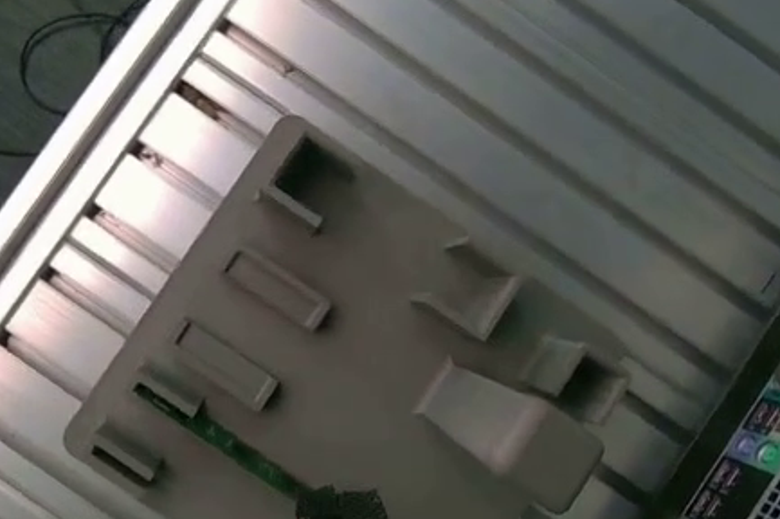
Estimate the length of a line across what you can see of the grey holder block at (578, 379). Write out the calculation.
Actual size ≈ 4.5 cm
Edges: (536, 351), (615, 404)
Apparent size = √((615 - 536)² + (404 - 351)²) = 95 px
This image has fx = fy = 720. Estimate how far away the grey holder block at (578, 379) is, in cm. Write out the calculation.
Distance from the camera = focal length · actual size / apparent size = 720 · 4.5 / 95 = 34.1 cm
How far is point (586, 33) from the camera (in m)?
0.38
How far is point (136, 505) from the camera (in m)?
0.36
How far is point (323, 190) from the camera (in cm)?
36.8
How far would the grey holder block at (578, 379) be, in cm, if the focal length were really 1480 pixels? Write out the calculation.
Distance from the camera = focal length · actual size / apparent size = 1480 · 4.5 / 95 = 70.1 cm
